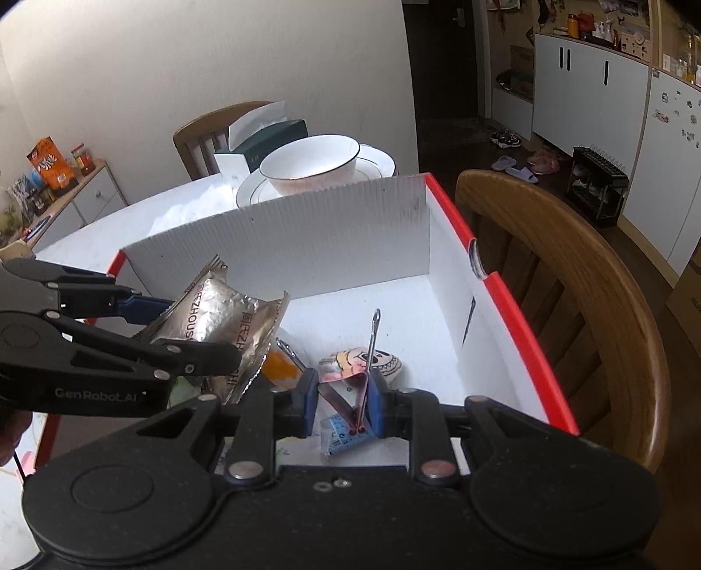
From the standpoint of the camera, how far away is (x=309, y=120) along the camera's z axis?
43.73 inches

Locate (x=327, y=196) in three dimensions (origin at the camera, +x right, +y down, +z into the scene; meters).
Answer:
(-0.013, -0.080, 0.243)

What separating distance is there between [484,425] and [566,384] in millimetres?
362

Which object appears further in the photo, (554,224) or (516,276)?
(516,276)

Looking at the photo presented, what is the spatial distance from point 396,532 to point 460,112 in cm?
320.3

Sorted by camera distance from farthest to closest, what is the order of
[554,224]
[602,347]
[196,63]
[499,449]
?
[196,63] → [554,224] → [602,347] → [499,449]

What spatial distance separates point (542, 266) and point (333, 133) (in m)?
1.043

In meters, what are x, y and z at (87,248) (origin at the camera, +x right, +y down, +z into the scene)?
(-0.529, -0.106, 0.519)

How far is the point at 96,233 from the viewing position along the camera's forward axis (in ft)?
1.835

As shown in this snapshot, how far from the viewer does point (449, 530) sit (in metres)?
0.040

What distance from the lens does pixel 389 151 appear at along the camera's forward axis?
49.02 inches

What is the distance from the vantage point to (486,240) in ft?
1.480

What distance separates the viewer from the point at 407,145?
1.235 metres

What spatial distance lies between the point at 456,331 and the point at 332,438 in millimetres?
120

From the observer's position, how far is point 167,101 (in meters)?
0.938

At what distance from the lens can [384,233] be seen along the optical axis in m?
0.271

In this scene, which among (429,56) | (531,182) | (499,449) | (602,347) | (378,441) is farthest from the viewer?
(429,56)

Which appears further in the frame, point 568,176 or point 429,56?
point 429,56

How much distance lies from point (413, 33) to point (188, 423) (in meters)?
2.948

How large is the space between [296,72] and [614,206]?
175.6cm

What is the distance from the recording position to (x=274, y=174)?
35.9 centimetres

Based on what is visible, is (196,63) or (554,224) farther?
(196,63)

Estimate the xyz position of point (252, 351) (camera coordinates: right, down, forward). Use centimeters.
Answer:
(-5.4, 3.0, 18.7)
